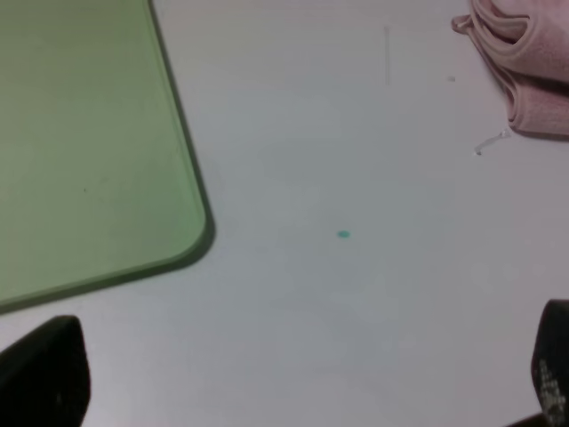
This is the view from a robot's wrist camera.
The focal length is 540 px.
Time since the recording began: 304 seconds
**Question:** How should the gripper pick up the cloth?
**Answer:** Pinch a raised fold gently between the fingers and lift it slowly so it doesn't drag.

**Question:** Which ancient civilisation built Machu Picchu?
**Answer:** Machu Picchu was built by the Inca in the fifteenth century.

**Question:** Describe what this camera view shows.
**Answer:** A pale, slightly marked surface fills most of the view, with a flat green object with a rounded corner at the upper left and a bunched pink cloth at the upper right. Dark gripper parts show at the two lower corners.

**Question:** Tell me the distance from the viewpoint to the spot at pixel 458,67.
**Answer:** approx. 0.526 metres

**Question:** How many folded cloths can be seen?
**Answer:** One

**Question:** Depth estimate for the tray at 80,133, please.
**Answer:** approx. 0.471 metres

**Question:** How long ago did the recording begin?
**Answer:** 304 seconds

**Question:** How far apart, point to point, are the spot at pixel 423,114 and the tray at 80,133?
**Answer:** approx. 0.304 metres

